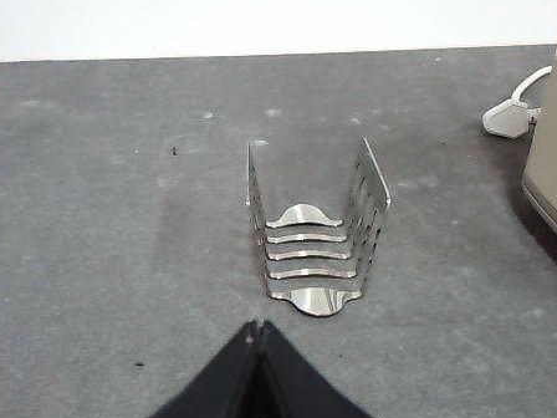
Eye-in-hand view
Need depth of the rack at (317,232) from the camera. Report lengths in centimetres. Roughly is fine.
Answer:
Somewhere near 38 cm.
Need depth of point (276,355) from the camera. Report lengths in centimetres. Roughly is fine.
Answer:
Somewhere near 11 cm.
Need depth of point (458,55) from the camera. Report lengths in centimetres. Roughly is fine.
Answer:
Somewhere near 71 cm.
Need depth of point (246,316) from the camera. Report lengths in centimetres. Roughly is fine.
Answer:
Somewhere near 31 cm.
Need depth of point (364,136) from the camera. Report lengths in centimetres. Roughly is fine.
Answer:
Somewhere near 51 cm.
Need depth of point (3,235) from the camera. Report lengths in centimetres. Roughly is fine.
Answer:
Somewhere near 37 cm.
